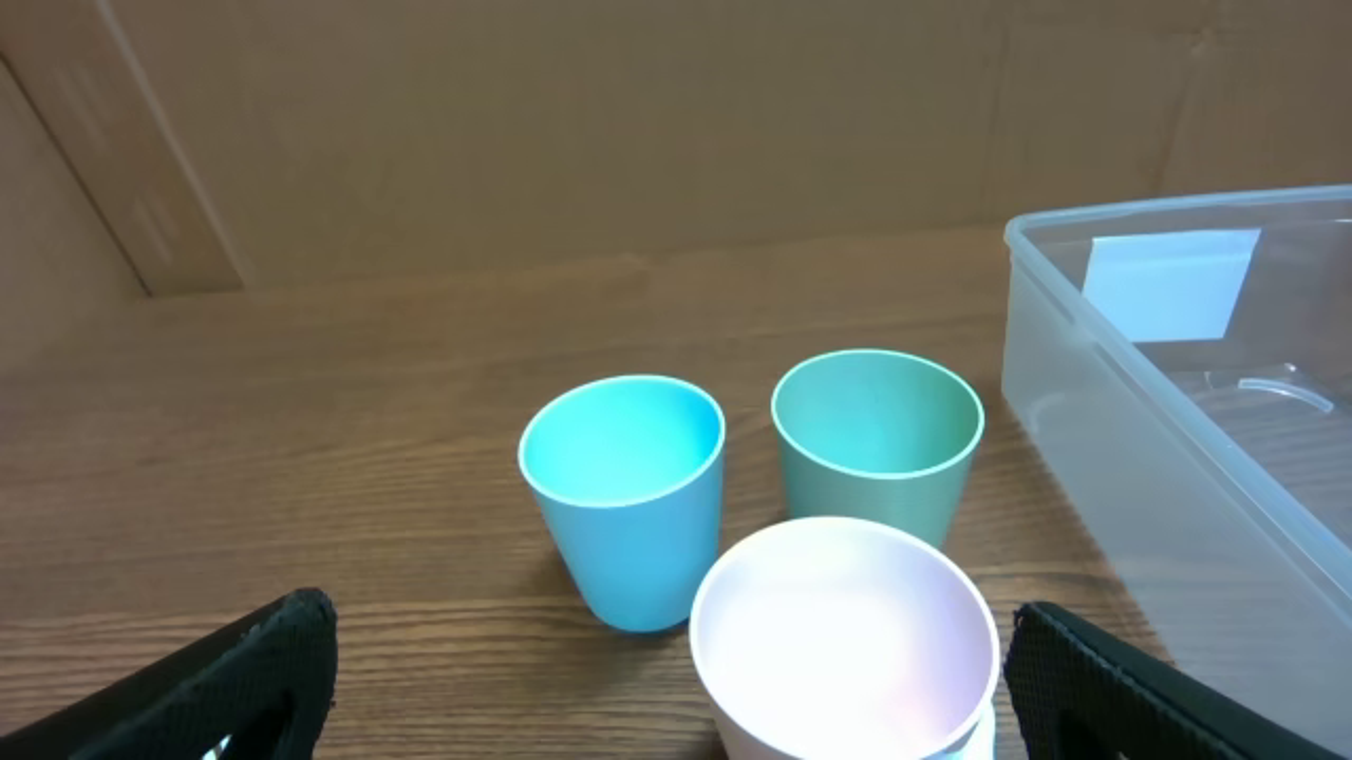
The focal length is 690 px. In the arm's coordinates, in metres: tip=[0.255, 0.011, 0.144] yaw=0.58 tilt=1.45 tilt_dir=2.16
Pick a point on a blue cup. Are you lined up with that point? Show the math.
Blue cup: at (622, 442)
Where the gripper would land if it went straight down: below the image
Gap right in the image ≈ -0.034 m
Gap up in the image ≈ 0.168 m
Image right, in the arm's axes = (cos(yaw), sin(yaw)) = (cos(0.58), sin(0.58)) = (0.836, 0.548)
Image up, in the arm's axes = (-sin(yaw), cos(yaw)) = (-0.548, 0.836)
Move = gap right * image right + gap up * image up = -0.034 * (0.836, 0.548) + 0.168 * (-0.548, 0.836) = (-0.120, 0.122) m
Target = tip + move = (0.255, 0.011) + (-0.120, 0.122) = (0.135, 0.133) m
Length of the move = sqrt((-0.120)^2 + 0.122^2) = 0.171 m
Lined up (within 0.02 m)? 0.171 >= 0.02, so no
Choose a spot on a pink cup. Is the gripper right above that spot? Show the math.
Pink cup: at (841, 623)
Where the gripper would land if it went straight down: below the image
Gap right in the image ≈ 0.043 m
Gap up in the image ≈ 0.080 m
Image right, in the arm's axes = (cos(yaw), sin(yaw)) = (cos(0.58), sin(0.58)) = (0.836, 0.548)
Image up, in the arm's axes = (-sin(yaw), cos(yaw)) = (-0.548, 0.836)
Move = gap right * image right + gap up * image up = 0.043 * (0.836, 0.548) + 0.080 * (-0.548, 0.836) = (-0.008, 0.090) m
Target = tip + move = (0.255, 0.011) + (-0.008, 0.090) = (0.247, 0.101) m
Length of the move = sqrt((-0.008)^2 + 0.090^2) = 0.090 m
Lined up (within 0.02 m)? 0.090 >= 0.02, so no
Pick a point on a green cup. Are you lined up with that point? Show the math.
Green cup: at (879, 419)
Where the gripper would land if it went straight down: below the image
Gap right in the image ≈ 0.077 m
Gap up in the image ≈ 0.177 m
Image right, in the arm's axes = (cos(yaw), sin(yaw)) = (cos(0.58), sin(0.58)) = (0.836, 0.548)
Image up, in the arm's axes = (-sin(yaw), cos(yaw)) = (-0.548, 0.836)
Move = gap right * image right + gap up * image up = 0.077 * (0.836, 0.548) + 0.177 * (-0.548, 0.836) = (-0.033, 0.190) m
Target = tip + move = (0.255, 0.011) + (-0.033, 0.190) = (0.222, 0.201) m
Length of the move = sqrt((-0.033)^2 + 0.190^2) = 0.193 m
Lined up (within 0.02 m)? 0.193 >= 0.02, so no
